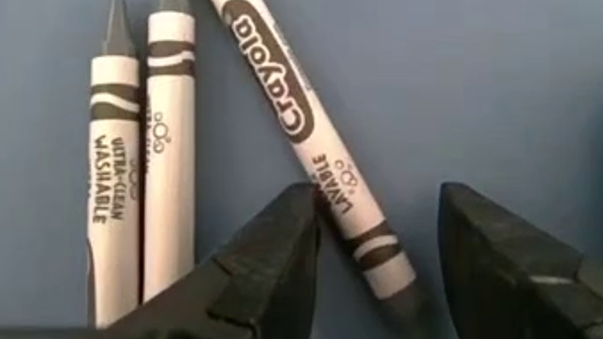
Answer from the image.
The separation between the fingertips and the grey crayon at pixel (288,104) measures 1.1 in.
